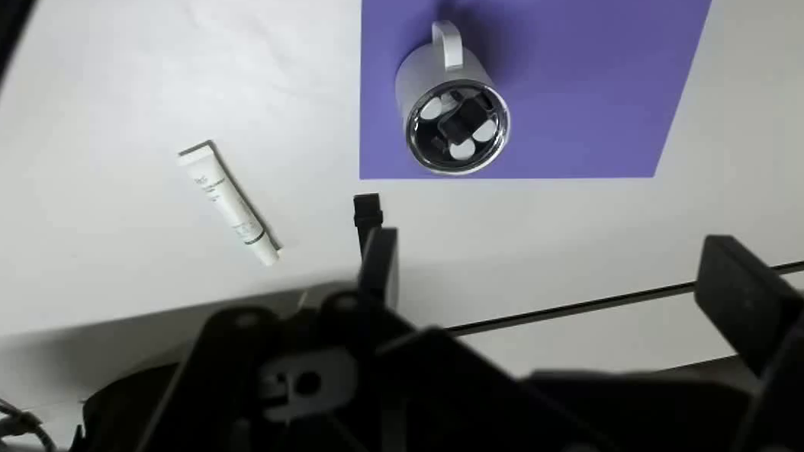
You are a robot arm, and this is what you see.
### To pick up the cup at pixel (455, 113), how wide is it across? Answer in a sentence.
The estimated width of the cup at pixel (455, 113) is 78 mm.

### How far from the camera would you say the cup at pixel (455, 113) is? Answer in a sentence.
The range from the camera to the cup at pixel (455, 113) is 442 mm.

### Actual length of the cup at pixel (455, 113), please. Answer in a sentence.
The true length of the cup at pixel (455, 113), not its pixel size, is 119 mm.

